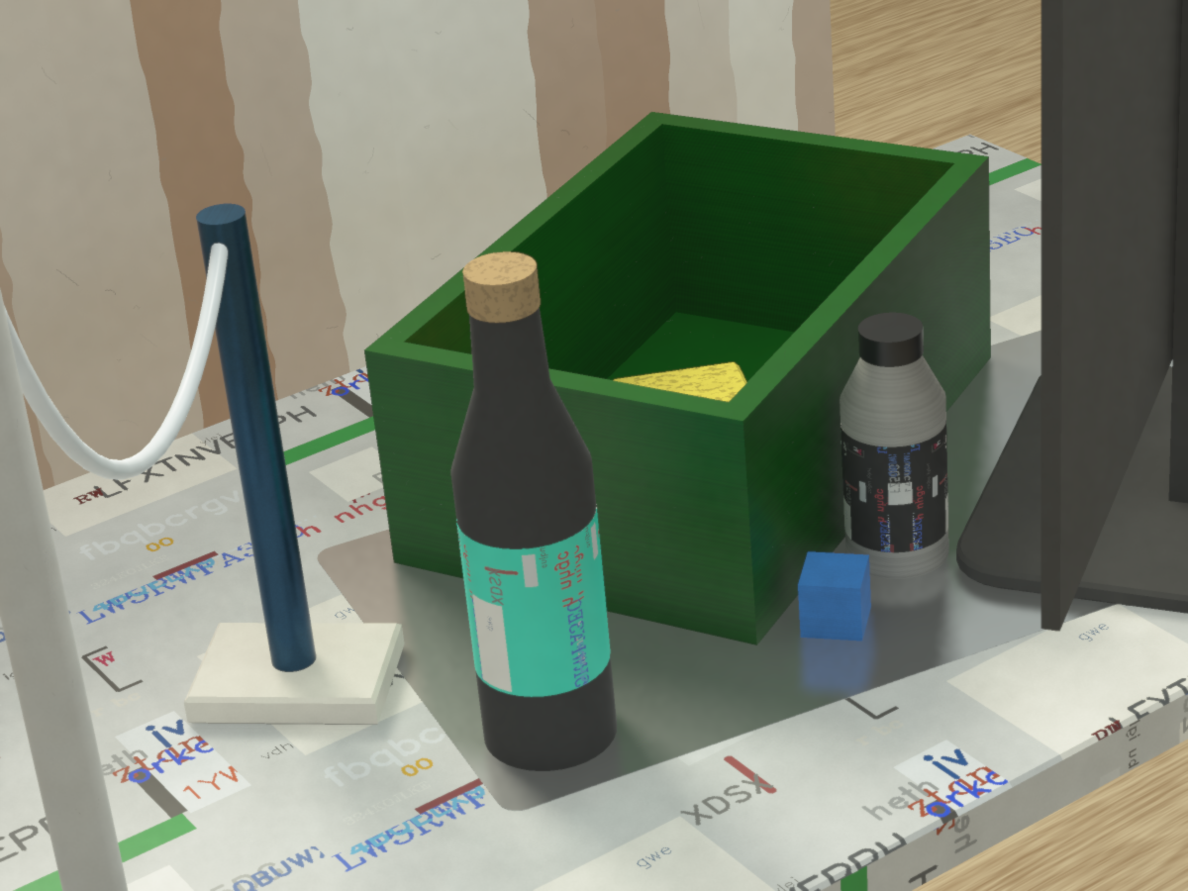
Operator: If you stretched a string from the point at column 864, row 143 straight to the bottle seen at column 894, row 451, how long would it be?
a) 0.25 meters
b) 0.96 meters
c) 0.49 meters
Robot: a)
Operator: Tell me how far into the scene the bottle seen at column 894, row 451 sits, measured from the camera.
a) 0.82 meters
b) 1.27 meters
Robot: b)
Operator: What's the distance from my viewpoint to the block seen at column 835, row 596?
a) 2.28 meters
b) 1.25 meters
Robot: b)
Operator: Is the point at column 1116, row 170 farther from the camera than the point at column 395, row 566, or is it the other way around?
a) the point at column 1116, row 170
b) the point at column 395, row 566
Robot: b)
